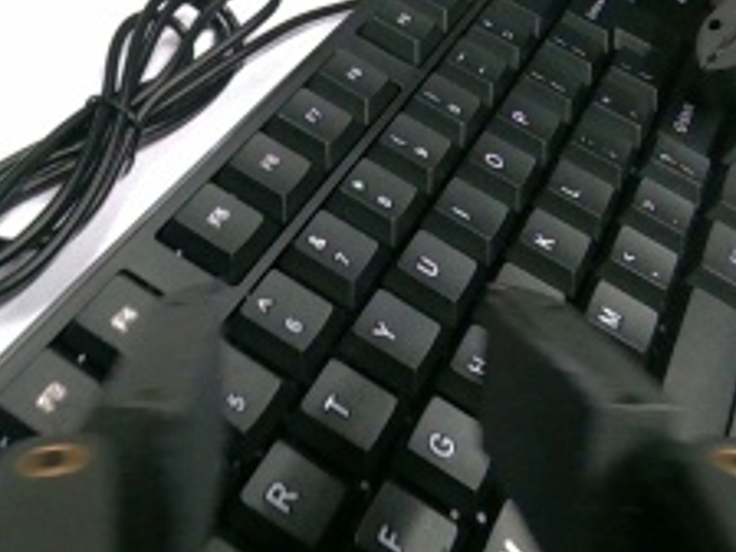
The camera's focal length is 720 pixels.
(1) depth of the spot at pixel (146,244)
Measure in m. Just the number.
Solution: 0.137
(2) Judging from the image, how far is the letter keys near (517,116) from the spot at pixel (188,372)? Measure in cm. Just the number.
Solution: 13.0
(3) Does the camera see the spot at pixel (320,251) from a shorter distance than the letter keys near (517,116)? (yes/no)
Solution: Yes
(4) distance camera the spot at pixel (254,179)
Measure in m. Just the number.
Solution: 0.149
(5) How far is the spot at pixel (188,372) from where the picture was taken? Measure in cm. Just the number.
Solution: 7.8
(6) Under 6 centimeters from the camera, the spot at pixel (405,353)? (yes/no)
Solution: No
